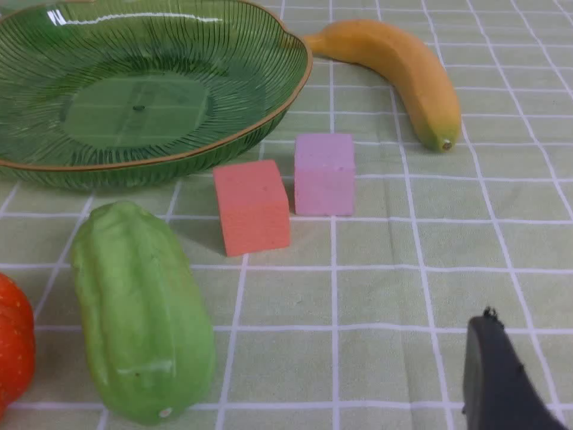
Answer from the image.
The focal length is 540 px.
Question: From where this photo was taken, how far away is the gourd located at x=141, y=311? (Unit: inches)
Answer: The gourd located at x=141, y=311 sits about 8.6 in away.

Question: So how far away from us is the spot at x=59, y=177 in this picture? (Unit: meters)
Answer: Looks like 0.309 m.

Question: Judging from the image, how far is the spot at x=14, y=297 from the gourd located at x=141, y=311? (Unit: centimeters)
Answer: About 5.7 cm.

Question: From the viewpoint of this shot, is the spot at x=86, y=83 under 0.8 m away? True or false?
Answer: true

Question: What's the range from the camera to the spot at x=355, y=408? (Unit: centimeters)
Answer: 22.8 cm or so.

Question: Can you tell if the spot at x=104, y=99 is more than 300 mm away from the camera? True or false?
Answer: true

